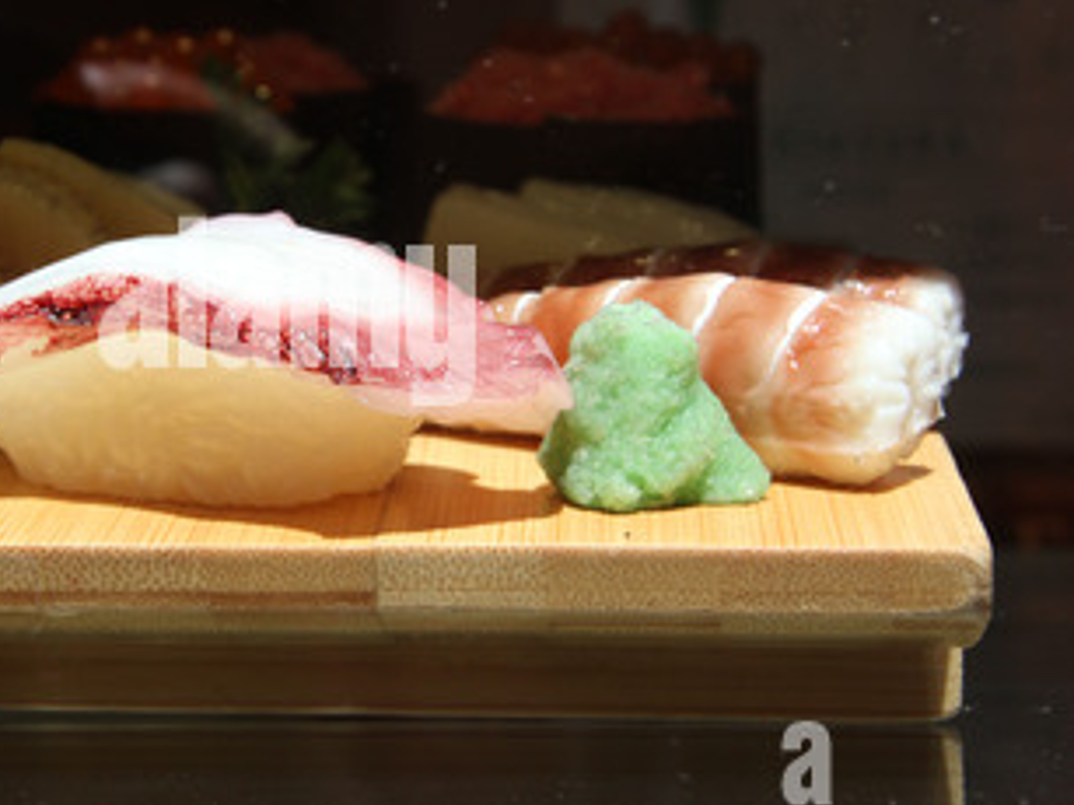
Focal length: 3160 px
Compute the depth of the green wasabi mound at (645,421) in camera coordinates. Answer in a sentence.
From the lens, the green wasabi mound at (645,421) is about 36.8 centimeters away.
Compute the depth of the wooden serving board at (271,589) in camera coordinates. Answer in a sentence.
From the lens, the wooden serving board at (271,589) is about 35.8 centimeters away.
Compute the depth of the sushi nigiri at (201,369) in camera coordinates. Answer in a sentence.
From the lens, the sushi nigiri at (201,369) is about 37.2 centimeters away.
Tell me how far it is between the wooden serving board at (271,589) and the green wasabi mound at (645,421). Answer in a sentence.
As the crow flies, the wooden serving board at (271,589) to the green wasabi mound at (645,421) is 4.8 centimeters.
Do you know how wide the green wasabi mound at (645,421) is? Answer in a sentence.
Width-wise, the green wasabi mound at (645,421) comes in at 2.5 centimeters.
